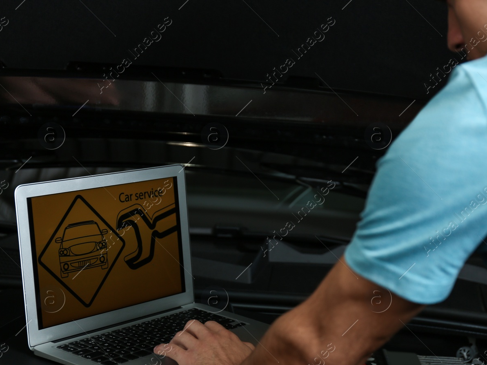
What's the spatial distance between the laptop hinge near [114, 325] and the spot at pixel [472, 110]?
0.71 m
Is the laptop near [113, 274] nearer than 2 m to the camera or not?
yes
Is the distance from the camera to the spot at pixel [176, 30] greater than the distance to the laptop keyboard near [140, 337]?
yes
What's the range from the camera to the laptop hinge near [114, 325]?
1.23 m
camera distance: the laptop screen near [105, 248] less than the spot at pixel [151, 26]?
yes
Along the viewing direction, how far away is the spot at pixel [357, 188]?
1.54 m
